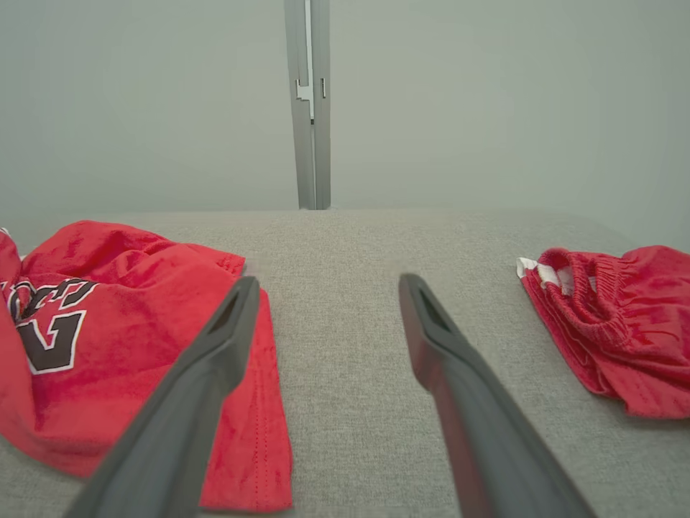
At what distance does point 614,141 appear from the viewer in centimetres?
74.7

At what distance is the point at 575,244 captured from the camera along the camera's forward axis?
41.2 cm

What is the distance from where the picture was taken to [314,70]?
0.663 metres

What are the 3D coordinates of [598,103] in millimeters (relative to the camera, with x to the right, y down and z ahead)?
(491, -302, 709)

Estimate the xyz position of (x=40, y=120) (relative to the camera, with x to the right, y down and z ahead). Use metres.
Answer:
(-0.635, -0.290, 0.668)

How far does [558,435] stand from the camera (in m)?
0.211

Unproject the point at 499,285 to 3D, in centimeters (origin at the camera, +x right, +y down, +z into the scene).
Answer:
(13.7, 2.4, 32.8)

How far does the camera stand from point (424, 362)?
87 mm

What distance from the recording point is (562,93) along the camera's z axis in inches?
27.49

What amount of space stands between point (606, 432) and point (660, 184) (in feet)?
2.730

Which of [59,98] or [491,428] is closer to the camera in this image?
[491,428]

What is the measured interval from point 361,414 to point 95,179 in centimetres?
81.8

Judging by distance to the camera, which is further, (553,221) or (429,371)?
(553,221)

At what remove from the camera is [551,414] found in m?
0.222

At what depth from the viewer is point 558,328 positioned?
0.915ft

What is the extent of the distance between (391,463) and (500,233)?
1.021 ft

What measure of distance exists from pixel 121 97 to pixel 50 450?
71.2cm

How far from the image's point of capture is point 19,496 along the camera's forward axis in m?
0.166

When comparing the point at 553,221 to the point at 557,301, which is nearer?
the point at 557,301

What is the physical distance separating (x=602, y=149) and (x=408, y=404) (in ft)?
2.593

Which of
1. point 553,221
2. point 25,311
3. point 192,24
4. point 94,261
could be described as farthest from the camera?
point 192,24

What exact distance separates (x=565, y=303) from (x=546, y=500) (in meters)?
0.250

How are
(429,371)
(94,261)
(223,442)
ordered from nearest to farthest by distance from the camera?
(429,371)
(223,442)
(94,261)
